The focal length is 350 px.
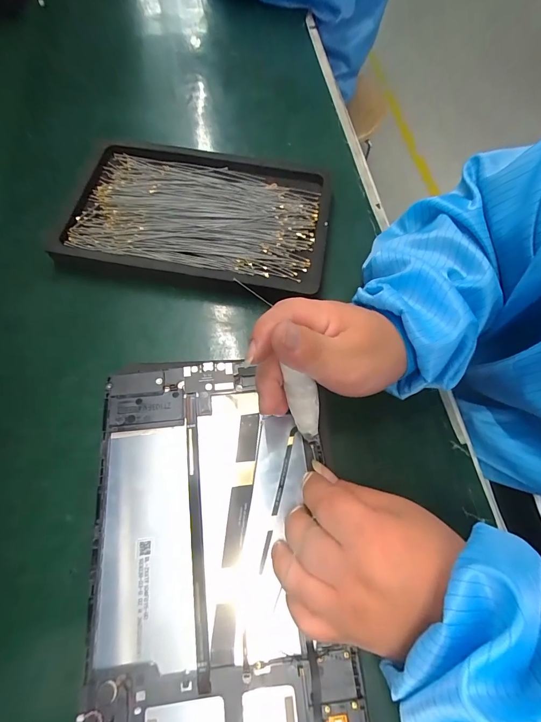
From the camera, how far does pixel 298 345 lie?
0.175 meters

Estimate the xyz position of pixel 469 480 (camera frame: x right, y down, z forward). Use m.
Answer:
(0.149, 0.089, 0.261)

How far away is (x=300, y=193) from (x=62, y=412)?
0.974ft

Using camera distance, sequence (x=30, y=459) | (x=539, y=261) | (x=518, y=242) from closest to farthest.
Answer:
(x=539, y=261) → (x=518, y=242) → (x=30, y=459)

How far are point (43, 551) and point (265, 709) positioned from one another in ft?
0.549

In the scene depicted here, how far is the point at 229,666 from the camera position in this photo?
0.194 metres

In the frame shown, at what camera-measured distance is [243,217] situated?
0.328 meters

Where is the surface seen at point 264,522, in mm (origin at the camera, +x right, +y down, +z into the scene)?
(-4, 103, 223)

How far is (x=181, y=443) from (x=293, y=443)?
7.8cm

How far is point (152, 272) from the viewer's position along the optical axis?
305mm

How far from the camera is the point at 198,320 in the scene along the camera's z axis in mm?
309

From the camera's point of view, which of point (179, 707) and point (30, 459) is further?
point (30, 459)

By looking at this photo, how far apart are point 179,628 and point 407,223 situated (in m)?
0.331

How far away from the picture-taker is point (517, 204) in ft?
0.749

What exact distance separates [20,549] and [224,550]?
0.141m

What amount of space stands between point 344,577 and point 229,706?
3.82 inches

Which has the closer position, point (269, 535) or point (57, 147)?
point (269, 535)

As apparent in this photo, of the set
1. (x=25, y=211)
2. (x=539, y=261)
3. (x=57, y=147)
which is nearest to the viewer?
(x=539, y=261)

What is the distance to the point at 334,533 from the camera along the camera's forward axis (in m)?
0.183

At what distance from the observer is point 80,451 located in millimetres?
260

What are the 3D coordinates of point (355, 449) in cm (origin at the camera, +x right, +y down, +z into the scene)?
(6.7, 6.9, 27.2)

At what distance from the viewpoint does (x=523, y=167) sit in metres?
0.226

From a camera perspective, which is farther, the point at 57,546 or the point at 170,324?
the point at 170,324
